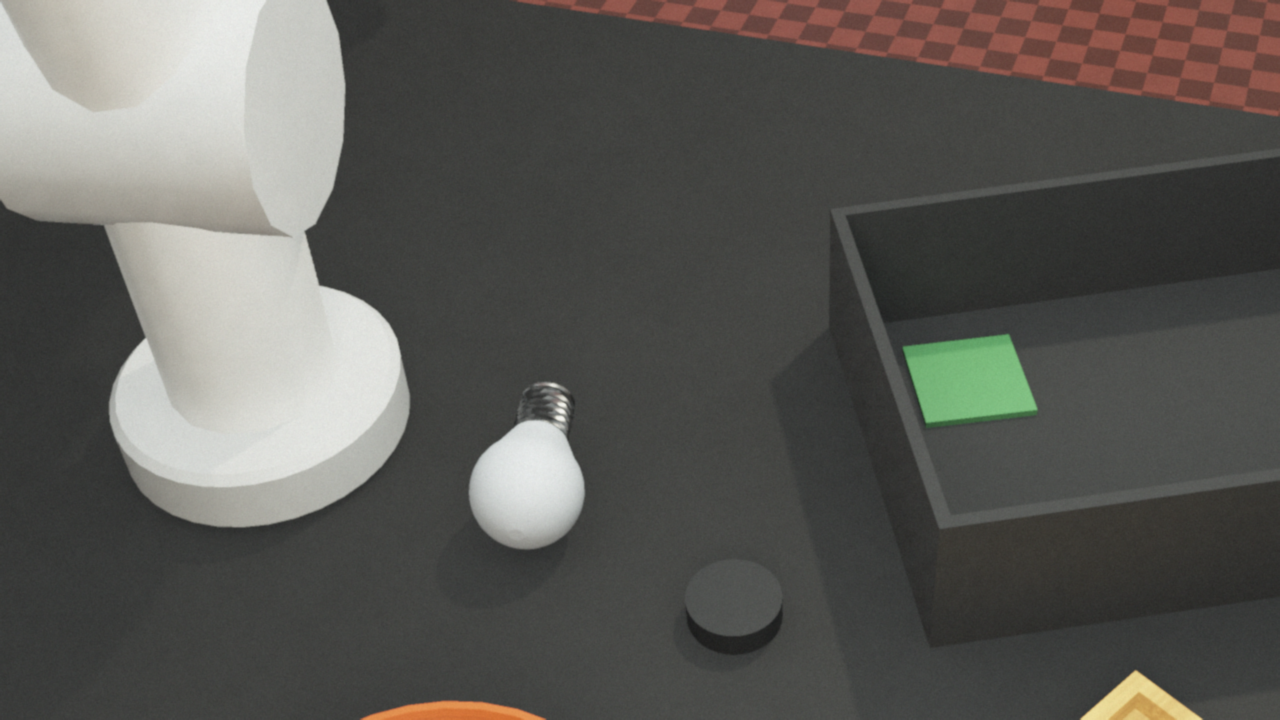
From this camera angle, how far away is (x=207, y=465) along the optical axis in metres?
0.743

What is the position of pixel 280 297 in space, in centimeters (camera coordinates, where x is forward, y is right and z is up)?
(72.1, -15.5, 2.7)

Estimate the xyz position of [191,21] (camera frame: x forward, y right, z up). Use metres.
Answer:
(0.616, -0.166, 0.125)

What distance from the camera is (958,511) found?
2.412ft

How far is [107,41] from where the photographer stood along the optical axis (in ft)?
1.972

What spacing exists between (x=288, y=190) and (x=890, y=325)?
1.027ft

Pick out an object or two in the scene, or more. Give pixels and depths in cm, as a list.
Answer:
- bulb (530, 474): 70.8 cm

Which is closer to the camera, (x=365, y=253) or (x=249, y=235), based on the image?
(x=249, y=235)

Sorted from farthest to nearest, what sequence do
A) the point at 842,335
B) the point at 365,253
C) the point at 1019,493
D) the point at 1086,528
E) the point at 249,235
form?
the point at 365,253
the point at 842,335
the point at 1019,493
the point at 249,235
the point at 1086,528

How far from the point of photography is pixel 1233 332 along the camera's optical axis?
0.805 meters

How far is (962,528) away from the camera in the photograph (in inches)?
25.07

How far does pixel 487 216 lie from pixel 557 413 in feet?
0.654

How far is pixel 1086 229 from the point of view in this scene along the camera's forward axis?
80.2cm

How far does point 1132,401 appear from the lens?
2.547 ft

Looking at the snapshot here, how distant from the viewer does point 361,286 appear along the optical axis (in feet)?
2.888

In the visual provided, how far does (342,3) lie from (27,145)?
47.5 cm
